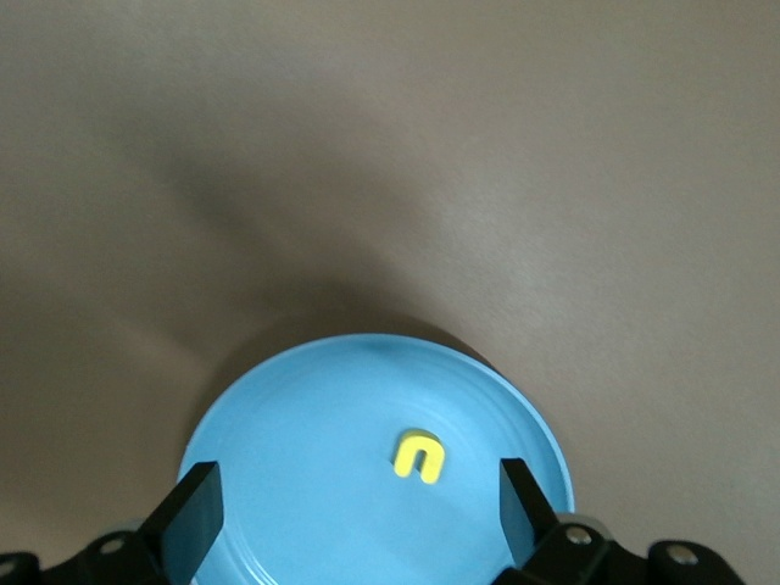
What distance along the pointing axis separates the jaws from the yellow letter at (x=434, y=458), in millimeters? 72 millimeters more.
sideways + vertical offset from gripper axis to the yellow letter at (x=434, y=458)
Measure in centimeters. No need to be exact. The sideways and vertical offset from the gripper's axis to the yellow letter at (x=434, y=458) is 3 centimeters right and 3 centimeters down.
